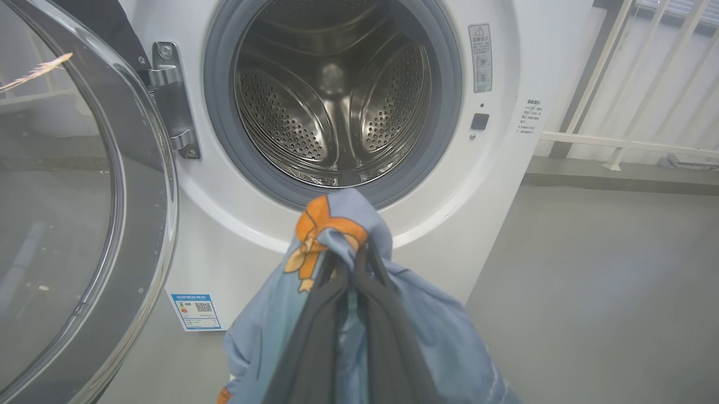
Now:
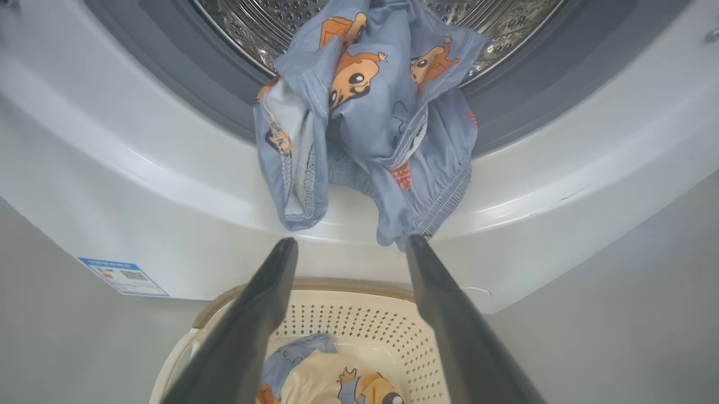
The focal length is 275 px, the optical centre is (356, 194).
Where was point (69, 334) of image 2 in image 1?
[143, 368]
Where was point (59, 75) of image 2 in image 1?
[207, 182]
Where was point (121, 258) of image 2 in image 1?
[201, 291]
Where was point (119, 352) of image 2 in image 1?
[181, 377]
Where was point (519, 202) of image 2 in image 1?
[426, 221]
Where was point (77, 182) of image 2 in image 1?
[199, 234]
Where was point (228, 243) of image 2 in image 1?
[271, 268]
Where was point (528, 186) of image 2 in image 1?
[427, 212]
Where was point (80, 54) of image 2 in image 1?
[219, 173]
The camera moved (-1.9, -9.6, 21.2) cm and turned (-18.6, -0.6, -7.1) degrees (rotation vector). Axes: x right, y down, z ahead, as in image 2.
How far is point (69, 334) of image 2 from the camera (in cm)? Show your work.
Same point in image 1: (143, 368)
Lens distortion: too large to triangulate
Estimated depth ≈ 36.4 cm
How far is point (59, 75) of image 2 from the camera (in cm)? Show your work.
Same point in image 1: (207, 182)
Lens distortion: too large to triangulate
Estimated depth ≈ 15.7 cm
